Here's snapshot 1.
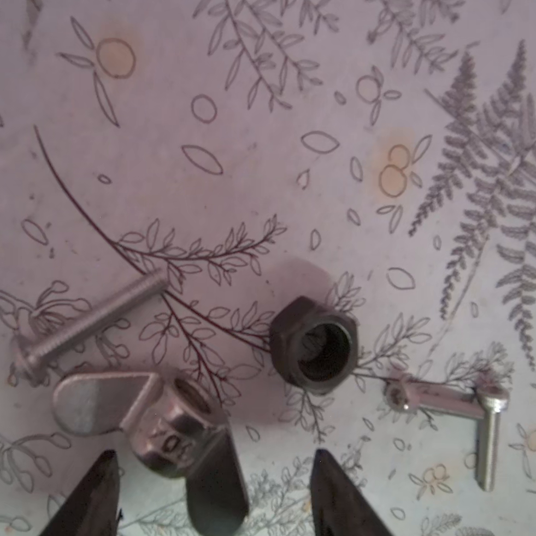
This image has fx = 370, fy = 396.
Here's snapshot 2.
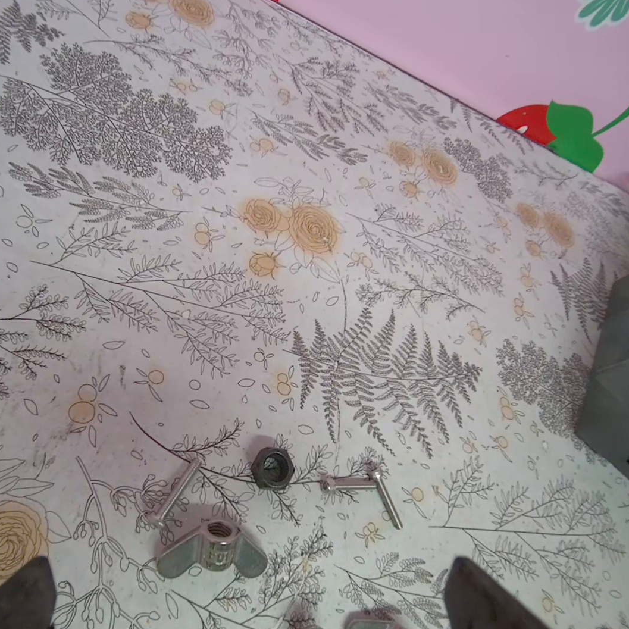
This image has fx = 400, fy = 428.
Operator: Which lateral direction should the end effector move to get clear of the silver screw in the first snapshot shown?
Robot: right
